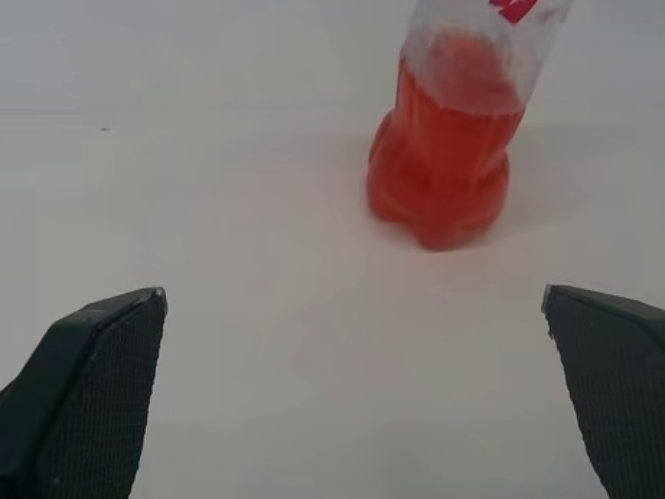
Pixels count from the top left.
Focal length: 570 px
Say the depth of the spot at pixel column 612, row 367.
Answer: 0.083m.
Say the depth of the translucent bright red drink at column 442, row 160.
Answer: 0.227m.
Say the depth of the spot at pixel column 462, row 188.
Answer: 0.235m.
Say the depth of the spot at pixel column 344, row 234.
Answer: 0.259m.
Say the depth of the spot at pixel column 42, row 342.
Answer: 0.072m.
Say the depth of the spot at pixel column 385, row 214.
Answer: 0.259m.
